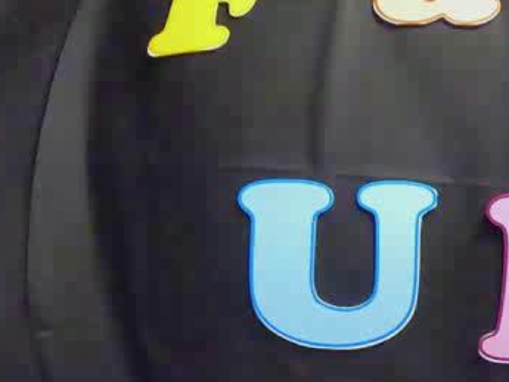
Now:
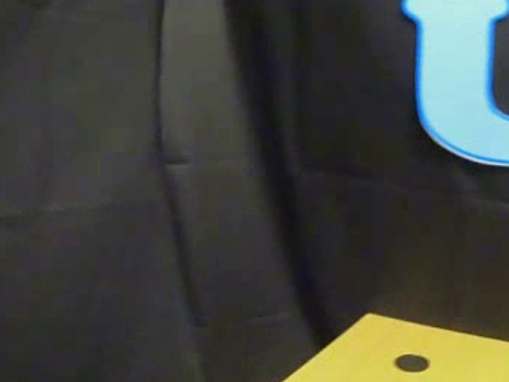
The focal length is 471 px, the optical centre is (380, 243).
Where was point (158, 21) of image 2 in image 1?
[29, 188]
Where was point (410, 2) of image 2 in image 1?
[245, 195]
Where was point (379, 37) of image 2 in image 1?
[219, 228]
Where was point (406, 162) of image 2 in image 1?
[245, 342]
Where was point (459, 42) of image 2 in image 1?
[287, 236]
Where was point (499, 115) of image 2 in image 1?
[322, 304]
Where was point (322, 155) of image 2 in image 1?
[168, 332]
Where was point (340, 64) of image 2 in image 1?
[182, 250]
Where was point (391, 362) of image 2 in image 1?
out of view
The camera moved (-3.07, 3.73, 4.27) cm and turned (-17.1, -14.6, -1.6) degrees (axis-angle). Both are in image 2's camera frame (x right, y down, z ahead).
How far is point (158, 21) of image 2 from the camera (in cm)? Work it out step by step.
In image 1: (29, 188)
Lens distortion: too large to triangulate
Depth by eye ~ 29.2 cm
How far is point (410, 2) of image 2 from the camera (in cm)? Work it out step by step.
In image 1: (245, 195)
Lens distortion: too large to triangulate
Depth by eye ~ 26.2 cm
